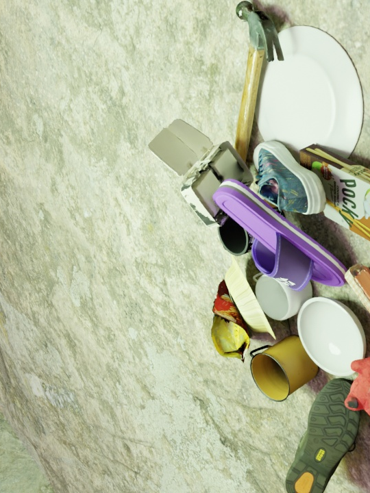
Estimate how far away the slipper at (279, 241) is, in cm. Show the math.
Opposite edges: (219, 186), (342, 285)
Physical size parallel to the image plane ≈ 26.5 cm
Size in the image = √((342 − 219)² + (285 − 186)²) = 158 px
Focal length ≈ 630 px
Depth = focal length × physical size ÷ size in the image = 630 × 26.5 ÷ 158 = 105.7 cm
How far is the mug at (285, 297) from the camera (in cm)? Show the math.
Opposite edges: (255, 295), (312, 295)
Physical size parallel to the image plane ≈ 10.7 cm
Size in the image = 312 − 255 = 57 px
Depth = focal length × physical size ÷ size in the image = 630 × 10.7 ÷ 57 = 118.3 cm
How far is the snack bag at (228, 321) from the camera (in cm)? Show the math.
Opposite edges: (224, 280), (224, 357)
Physical size parallel to the image plane ≈ 15.2 cm
Size in the image = 357 − 280 = 77 px
Depth = focal length × physical size ÷ size in the image = 630 × 15.2 ÷ 77 = 124.4 cm
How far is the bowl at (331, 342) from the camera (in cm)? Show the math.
Opposite edges: (331, 298), (331, 374)
Physical size parallel to the image plane ≈ 13.5 cm
Size in the image = 374 − 298 = 76 px
Depth = focal length × physical size ÷ size in the image = 630 × 13.5 ÷ 76 = 111.9 cm
